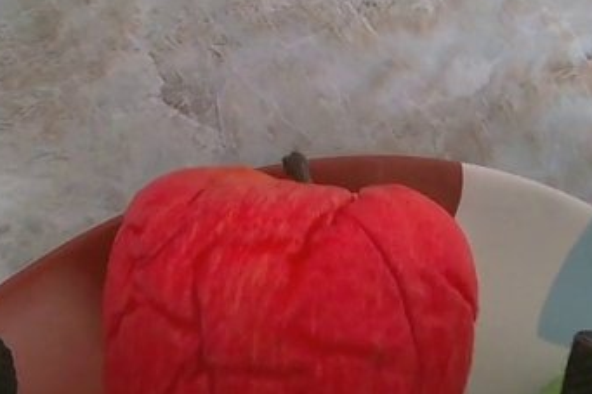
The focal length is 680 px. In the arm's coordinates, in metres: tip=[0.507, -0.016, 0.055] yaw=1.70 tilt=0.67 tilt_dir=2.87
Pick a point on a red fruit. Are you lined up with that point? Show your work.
Red fruit: at (290, 320)
Where the gripper would land if lowered vertically: (288, 371)
Error right in the picture ≈ -0.004 m
Error up in the picture ≈ 0.009 m
Picture right, in the arm's axes = (cos(yaw), sin(yaw)) = (cos(1.70), sin(1.70)) = (-0.129, 0.992)
Picture up, in the arm's axes = (-sin(yaw), cos(yaw)) = (-0.992, -0.129)
Move = error right × picture right + error up × picture up = -0.004 × (-0.129, 0.992) + 0.009 × (-0.992, -0.129) = (-0.008, -0.005) m
Target = tip + move = (0.507, -0.016) + (-0.008, -0.005) = (0.499, -0.021) m
Distance to move = √((-0.008)² + (-0.005)²) = 0.009 m
Lined up (within 0.02 m)? 0.009 < 0.02, so yes
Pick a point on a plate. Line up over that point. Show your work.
Plate: at (565, 271)
Where the gripper would land if lowered vertically: (288, 371)
Error right in the picture ≈ 0.078 m
Error up in the picture ≈ 0.009 m
Picture right, in the arm's axes = (cos(yaw), sin(yaw)) = (cos(1.70), sin(1.70)) = (-0.129, 0.992)
Picture up, in the arm's axes = (-sin(yaw), cos(yaw)) = (-0.992, -0.129)
Move = error right × picture right + error up × picture up = 0.078 × (-0.129, 0.992) + 0.009 × (-0.992, -0.129) = (-0.019, 0.076) m
Target = tip + move = (0.507, -0.016) + (-0.019, 0.076) = (0.488, 0.060) m
Distance to move = √((-0.019)² + 0.076²) = 0.078 m
Already lined up (within 0.02 m)? 0.078 ≥ 0.02, so no
